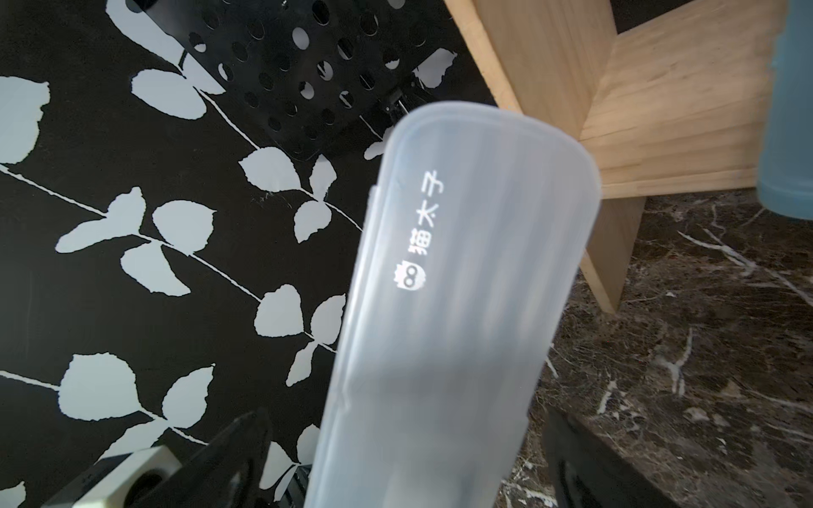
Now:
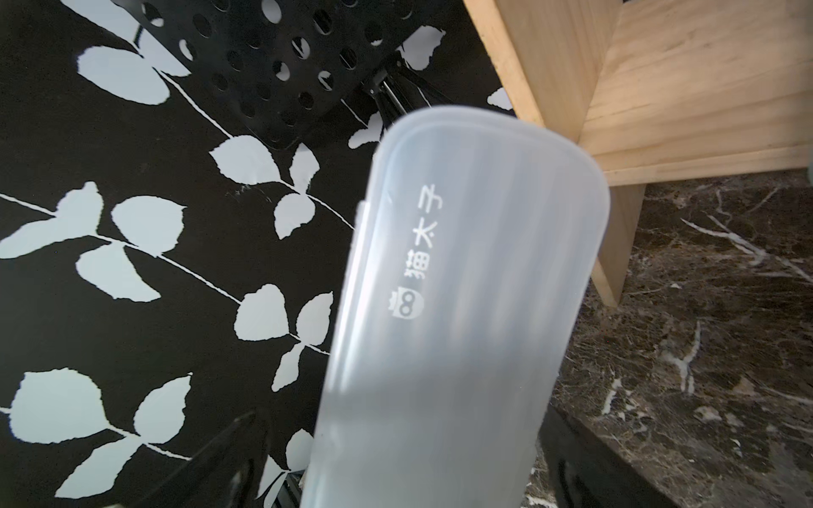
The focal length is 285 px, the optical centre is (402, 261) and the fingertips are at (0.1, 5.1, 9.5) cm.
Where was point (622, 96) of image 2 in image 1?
[610, 120]
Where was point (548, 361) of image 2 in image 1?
[539, 342]
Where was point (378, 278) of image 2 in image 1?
[385, 254]
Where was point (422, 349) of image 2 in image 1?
[424, 321]
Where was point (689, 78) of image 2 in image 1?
[668, 106]
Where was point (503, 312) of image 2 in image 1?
[500, 290]
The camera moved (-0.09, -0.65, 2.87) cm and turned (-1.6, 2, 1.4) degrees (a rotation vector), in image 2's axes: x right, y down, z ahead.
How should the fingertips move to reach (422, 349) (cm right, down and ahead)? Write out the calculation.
In image 1: (424, 321)
Lens distortion: small
With the camera's turn undone = (424, 321) rotated by (1.6, -2, -1.4) degrees = (415, 312)
Disparity in y = 312 - 349 = -37 px
Pixels from centre = 312 - 261 = 51 px
Depth = (focal length * move down - pixels from centre * move ahead) / disparity = (285 * (-0.65) - 51 * 2.87) / (-37) = (-185.25 - 146.37) / (-37) = -331.62 / (-37) = 9.0 cm
Right of the camera: about 0.6 cm
Down from the camera: about 2.6 cm
From the fingertips = (right, down, depth) - fingertips = (0.6, 2.6, 9.0) - (0.1, 5.1, 9.5) = (0.5, -2.5, -0.5) cm
Would the fingertips close on that exact spot? no
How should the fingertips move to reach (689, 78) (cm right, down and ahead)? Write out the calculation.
In image 1: (668, 106)
Lens distortion: small
With the camera's turn undone = (668, 106) rotated by (1.6, -2, -1.4) degrees = (650, 94)
Disparity in x = 650 - 689 = -39 px
Pixels from centre = 650 - 402 = 248 px
Depth = (focal length * move right - pixels from centre * move ahead) / disparity = (285 * (-0.09) - 248 * 2.87) / (-39) = (-25.65 - 711.76) / (-39) = -737.41 / (-39) = 18.9 cm
Right of the camera: about 19.1 cm
Down from the camera: about -11.3 cm
From the fingertips = (right, down, depth) - fingertips = (19.1, -11.3, 18.9) - (0.1, 5.1, 9.5) = (19.0, -16.4, 9.4) cm
Would the fingertips close on that exact spot? no
